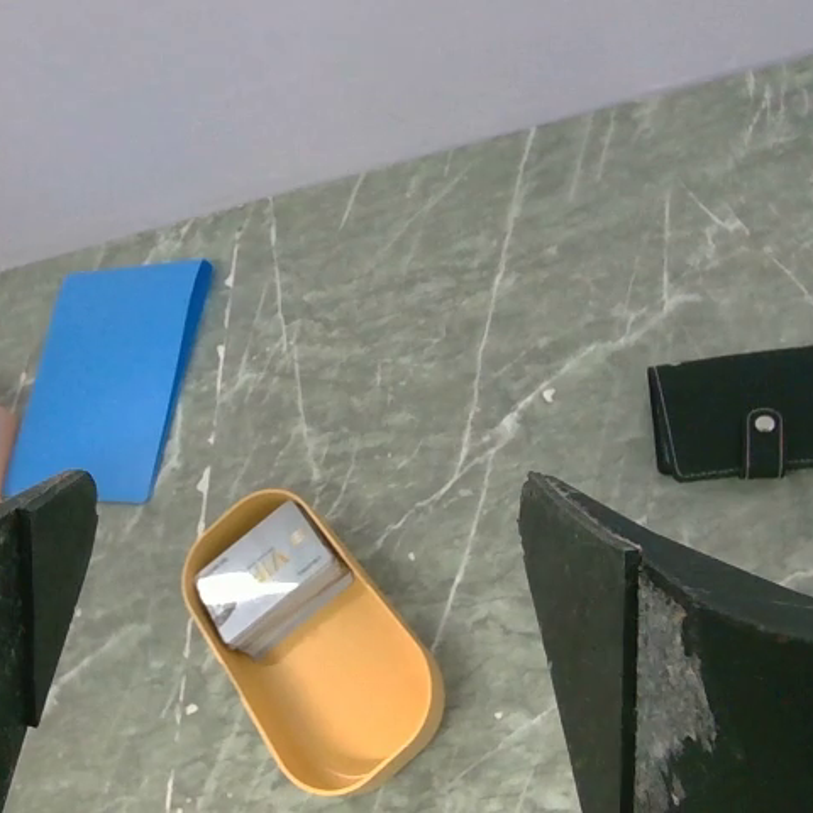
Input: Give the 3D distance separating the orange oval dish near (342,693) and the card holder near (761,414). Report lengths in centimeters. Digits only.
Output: 29.5
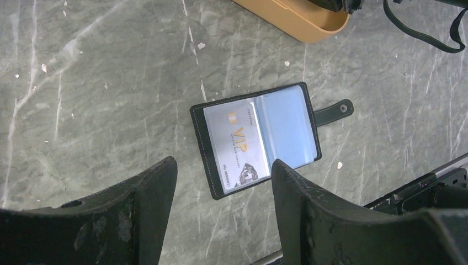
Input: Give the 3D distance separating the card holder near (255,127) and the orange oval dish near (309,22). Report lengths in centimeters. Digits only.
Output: 13.1
